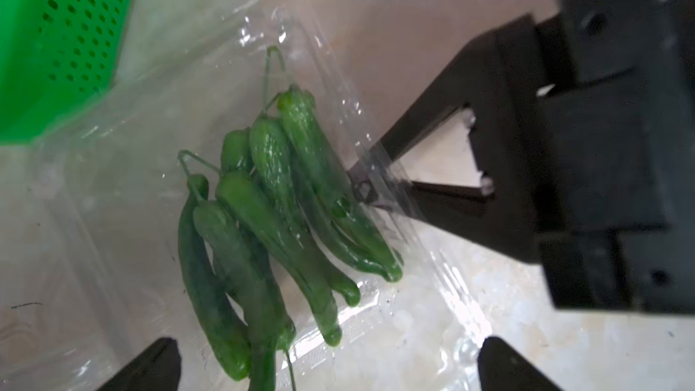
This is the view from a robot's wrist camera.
- Is it false that the green basket seen at (28, 61) sits left of the photo's centre?
Options: no | yes
- no
- To drag the green basket seen at (28, 61) toward the centre of the photo, which way should it be pulled, right or left?
Options: right | left
- right
